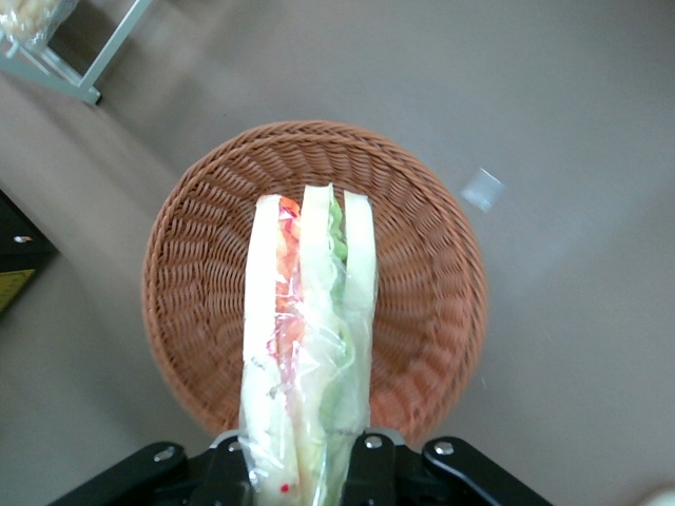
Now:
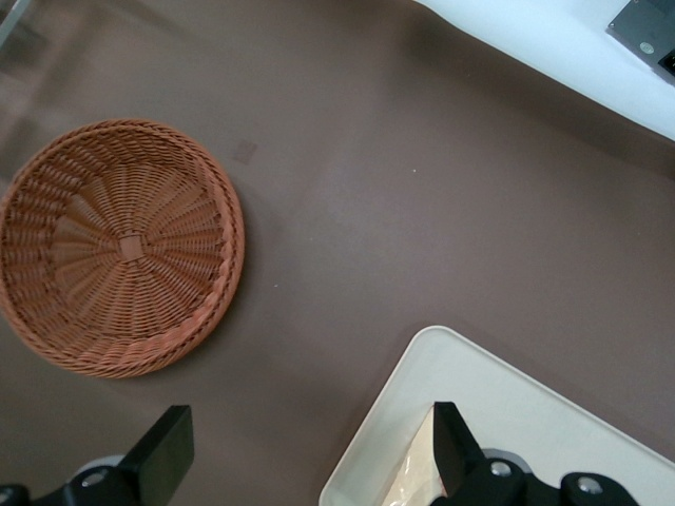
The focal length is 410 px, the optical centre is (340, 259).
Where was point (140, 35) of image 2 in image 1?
out of view
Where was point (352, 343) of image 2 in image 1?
[564, 475]
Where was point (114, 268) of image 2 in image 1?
hidden
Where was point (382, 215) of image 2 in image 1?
[657, 326]
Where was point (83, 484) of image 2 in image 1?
on the gripper
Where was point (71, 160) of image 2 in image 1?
[253, 163]
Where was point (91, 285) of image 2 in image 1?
hidden
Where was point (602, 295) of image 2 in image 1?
out of view
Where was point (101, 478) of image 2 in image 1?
on the gripper
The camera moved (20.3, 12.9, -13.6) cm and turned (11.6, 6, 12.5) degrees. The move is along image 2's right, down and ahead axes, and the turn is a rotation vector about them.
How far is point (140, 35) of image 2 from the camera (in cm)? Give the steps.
Match in image 1: out of view, so can't triangulate
Depth by eye ≈ 54.4 cm
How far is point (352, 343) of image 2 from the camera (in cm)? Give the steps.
Match in image 1: (564, 475)
Lens distortion: small
With the camera's turn undone = (564, 475) rotated by (-11.6, -6, -12.5) degrees = (587, 521)
Disparity in x = 587 - 352 = 235 px
Pixels from centre = 587 - 340 = 247 px
Depth = (focal length * move right - pixels from centre * move ahead) / disparity = (410 * 20.3 - 247 * (-13.6)) / 235 = (8323 - (-3359.2)) / 235 = 11682.2 / 235 = 49.7 cm
